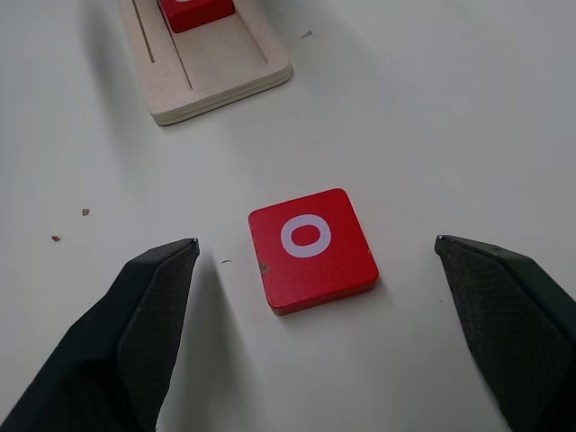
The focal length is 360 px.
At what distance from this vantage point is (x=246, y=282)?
13.2 centimetres

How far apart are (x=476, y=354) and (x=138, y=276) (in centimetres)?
7.9

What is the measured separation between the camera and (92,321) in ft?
0.197

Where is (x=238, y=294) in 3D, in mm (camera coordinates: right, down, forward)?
(-17, 29, 130)

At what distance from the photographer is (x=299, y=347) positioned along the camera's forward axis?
120 millimetres

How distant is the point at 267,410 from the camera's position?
0.364 feet

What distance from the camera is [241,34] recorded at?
0.657 ft

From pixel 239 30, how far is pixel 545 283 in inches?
7.70

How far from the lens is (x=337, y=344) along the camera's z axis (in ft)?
0.390

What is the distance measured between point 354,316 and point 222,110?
0.119 m

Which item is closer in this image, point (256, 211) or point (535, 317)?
point (535, 317)

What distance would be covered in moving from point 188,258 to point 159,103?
0.373 feet

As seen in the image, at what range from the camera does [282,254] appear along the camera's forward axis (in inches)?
4.70

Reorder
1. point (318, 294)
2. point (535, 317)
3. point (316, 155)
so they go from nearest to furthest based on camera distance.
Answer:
point (535, 317), point (318, 294), point (316, 155)

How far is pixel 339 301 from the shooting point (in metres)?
0.126

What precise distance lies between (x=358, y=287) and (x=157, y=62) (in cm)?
16.2

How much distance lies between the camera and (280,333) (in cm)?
12.2

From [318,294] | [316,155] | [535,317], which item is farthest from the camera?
[316,155]

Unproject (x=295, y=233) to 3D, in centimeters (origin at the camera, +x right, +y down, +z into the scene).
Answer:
(0.4, 0.6, 12.3)

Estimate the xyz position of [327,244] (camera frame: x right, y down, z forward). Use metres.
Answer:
(0.015, 0.010, 0.120)

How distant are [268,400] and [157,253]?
0.062 m

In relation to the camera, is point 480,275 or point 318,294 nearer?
point 480,275
